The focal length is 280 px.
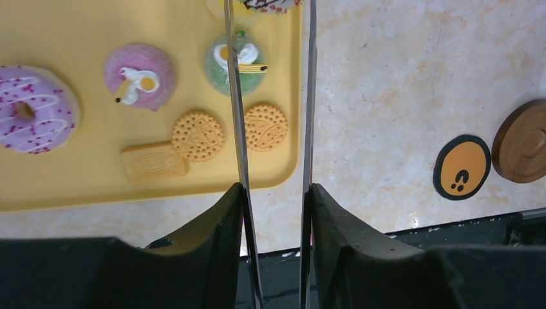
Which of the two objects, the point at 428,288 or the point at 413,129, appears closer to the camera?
the point at 428,288

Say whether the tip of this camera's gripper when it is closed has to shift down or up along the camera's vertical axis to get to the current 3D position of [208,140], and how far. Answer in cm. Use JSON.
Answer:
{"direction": "up", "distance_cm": 3.3}

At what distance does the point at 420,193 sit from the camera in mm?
354

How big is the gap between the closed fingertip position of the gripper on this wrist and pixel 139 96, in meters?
0.150

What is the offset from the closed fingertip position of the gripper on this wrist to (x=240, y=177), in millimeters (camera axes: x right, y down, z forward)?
(-39, 5, 143)

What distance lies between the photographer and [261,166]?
11.68 inches

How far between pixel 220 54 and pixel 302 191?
173 millimetres

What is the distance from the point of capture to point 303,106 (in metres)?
0.288

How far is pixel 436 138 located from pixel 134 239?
365mm

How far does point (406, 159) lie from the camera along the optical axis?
33.3cm

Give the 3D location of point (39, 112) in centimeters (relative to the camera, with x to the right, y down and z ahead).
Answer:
(-18.5, -3.3, 21.3)

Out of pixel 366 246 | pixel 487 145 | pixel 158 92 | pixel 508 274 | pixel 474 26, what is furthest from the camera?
pixel 487 145

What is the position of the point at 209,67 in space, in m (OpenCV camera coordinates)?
(-0.058, -0.073, 0.236)

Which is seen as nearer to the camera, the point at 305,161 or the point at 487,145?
the point at 305,161

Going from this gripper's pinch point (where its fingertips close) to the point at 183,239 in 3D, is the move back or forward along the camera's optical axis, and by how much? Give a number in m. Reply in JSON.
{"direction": "back", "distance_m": 0.073}

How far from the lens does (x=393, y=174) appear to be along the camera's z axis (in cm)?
33.6

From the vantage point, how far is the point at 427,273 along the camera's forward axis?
0.039 m

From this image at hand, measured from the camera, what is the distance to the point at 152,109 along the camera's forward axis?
0.244 metres

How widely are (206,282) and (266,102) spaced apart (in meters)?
0.228

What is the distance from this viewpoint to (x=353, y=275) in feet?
0.205

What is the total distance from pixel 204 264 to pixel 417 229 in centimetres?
38.1

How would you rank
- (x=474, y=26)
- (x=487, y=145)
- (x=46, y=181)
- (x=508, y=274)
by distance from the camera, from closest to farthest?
1. (x=508, y=274)
2. (x=46, y=181)
3. (x=474, y=26)
4. (x=487, y=145)

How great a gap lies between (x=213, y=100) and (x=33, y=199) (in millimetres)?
196

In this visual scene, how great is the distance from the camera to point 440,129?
0.329m

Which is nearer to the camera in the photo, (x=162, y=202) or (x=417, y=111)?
(x=162, y=202)

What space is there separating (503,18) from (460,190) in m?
0.206

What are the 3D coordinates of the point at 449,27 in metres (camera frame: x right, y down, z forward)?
(0.181, -0.134, 0.291)
